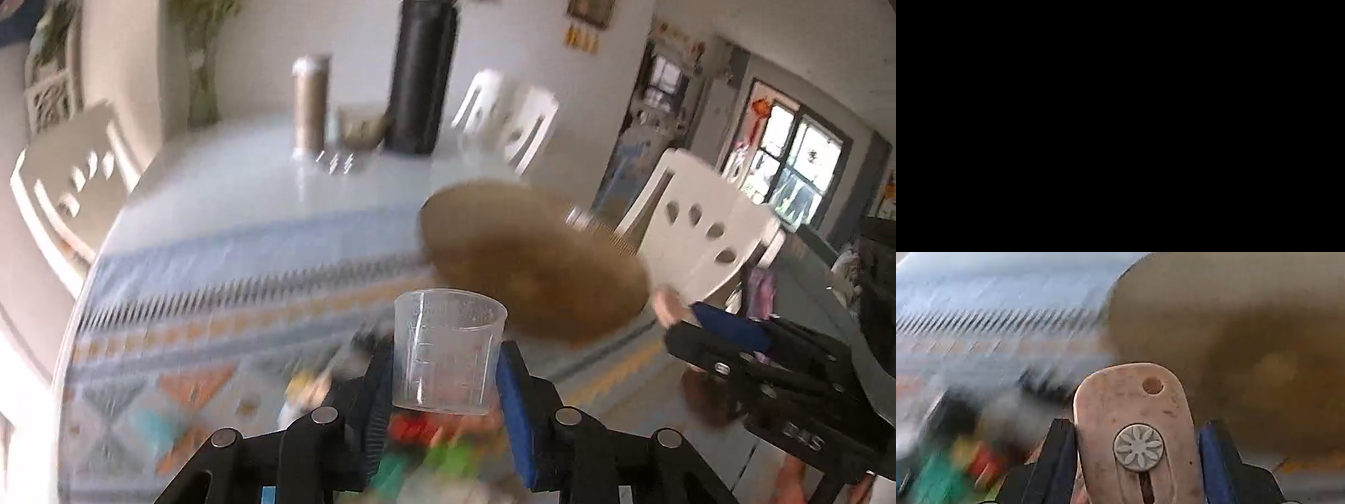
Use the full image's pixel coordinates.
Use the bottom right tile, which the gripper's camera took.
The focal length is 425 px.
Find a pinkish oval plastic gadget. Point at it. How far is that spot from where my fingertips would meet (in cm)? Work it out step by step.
Where the fingertips would meet: pixel (1136, 440), depth: about 12.9 cm
Pinkish oval plastic gadget: pixel (1140, 458), depth: about 11.0 cm
Ahead = object depth - fingertip depth = 11.0 - 12.9 = -1.9 cm
Right of the fingertips: about 0.1 cm
Down from the fingertips: about 0.0 cm
Straight-line distance = sqrt(ahead^2 + right^2 + down^2) = sqrt((-1.9)^2 + 0.1^2 + 0.0^2) = 1.9 cm
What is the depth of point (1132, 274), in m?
0.359
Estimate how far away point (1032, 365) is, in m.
0.383
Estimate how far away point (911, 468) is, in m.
0.274
